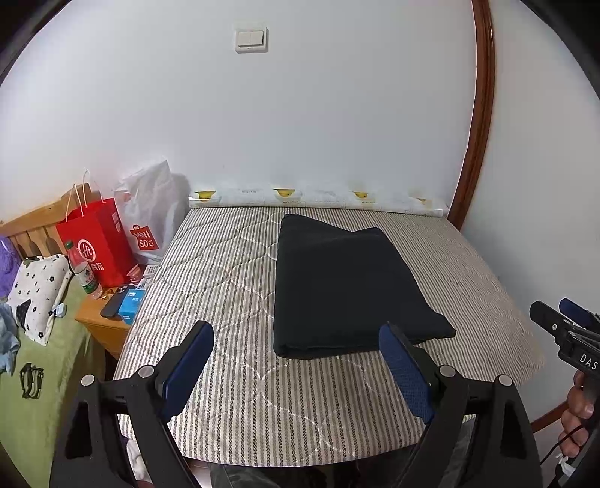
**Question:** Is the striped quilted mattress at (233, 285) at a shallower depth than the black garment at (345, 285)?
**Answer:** Nope

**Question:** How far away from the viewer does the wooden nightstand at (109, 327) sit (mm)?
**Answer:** 466 mm

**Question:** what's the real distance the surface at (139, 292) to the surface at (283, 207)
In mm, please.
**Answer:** 488 mm

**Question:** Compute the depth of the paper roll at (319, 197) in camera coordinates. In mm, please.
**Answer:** 674 mm

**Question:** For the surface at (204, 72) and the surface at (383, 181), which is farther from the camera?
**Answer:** The surface at (383, 181)

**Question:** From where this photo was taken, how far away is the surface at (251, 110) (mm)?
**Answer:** 544 mm

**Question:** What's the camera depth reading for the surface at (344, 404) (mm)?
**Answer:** 258 mm

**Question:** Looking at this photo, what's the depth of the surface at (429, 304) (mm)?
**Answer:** 400 mm

